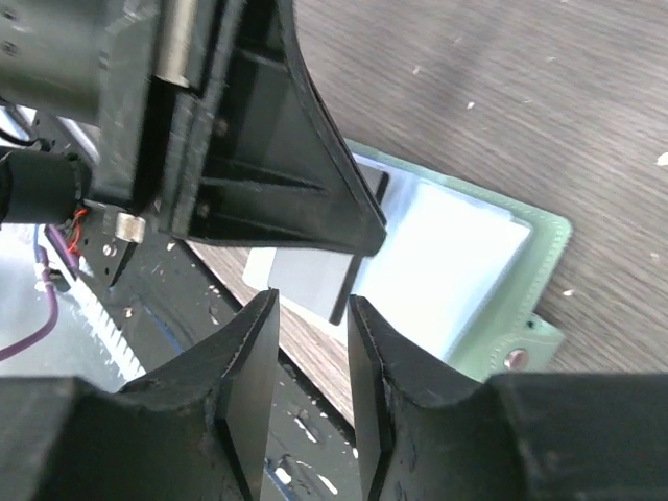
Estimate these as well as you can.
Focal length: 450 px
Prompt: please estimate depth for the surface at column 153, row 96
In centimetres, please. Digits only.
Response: 12

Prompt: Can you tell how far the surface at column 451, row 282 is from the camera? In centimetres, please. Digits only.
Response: 20

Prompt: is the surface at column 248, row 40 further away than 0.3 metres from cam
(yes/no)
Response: No

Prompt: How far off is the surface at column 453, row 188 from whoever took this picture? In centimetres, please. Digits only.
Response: 21

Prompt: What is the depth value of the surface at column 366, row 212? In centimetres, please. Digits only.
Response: 17

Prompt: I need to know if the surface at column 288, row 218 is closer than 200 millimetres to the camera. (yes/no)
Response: Yes

